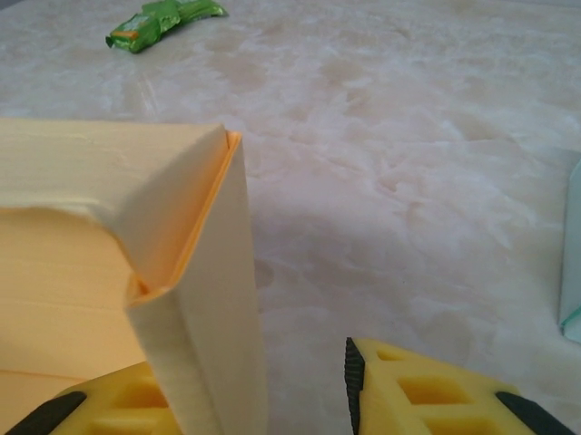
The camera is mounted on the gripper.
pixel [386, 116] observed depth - 27 cm
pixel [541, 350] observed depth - 16 cm
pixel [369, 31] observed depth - 36 cm
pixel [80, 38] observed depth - 40 cm
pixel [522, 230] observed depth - 20 cm
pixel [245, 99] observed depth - 30 cm
